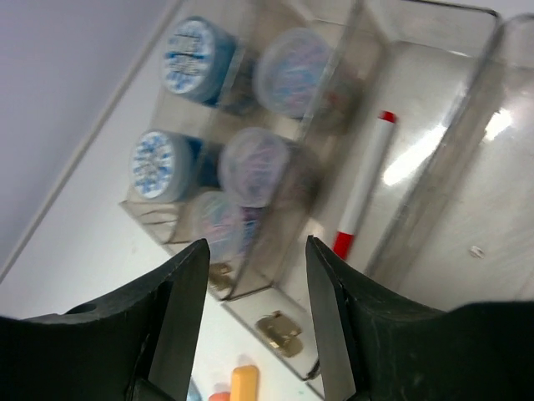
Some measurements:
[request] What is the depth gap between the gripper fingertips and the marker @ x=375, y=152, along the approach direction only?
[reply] 100 millimeters
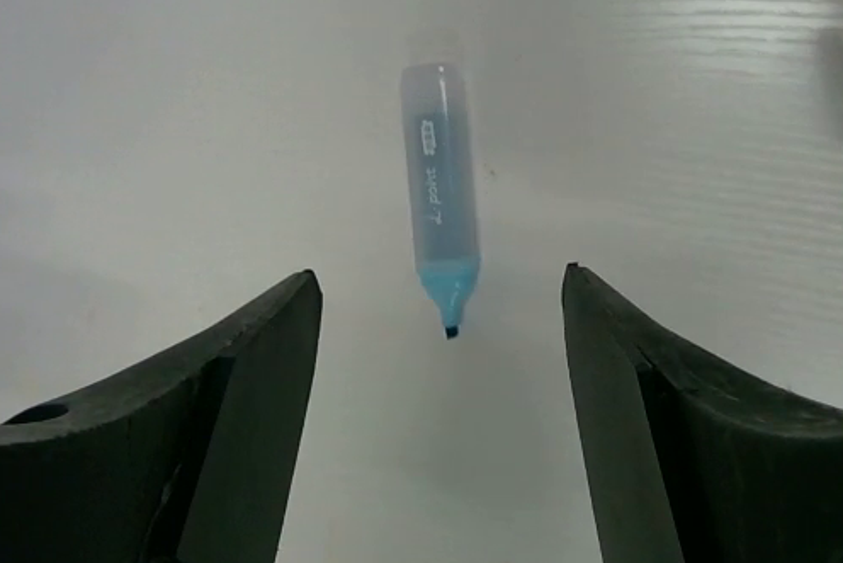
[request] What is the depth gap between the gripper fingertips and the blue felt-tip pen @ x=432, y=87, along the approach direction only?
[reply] 116 millimeters
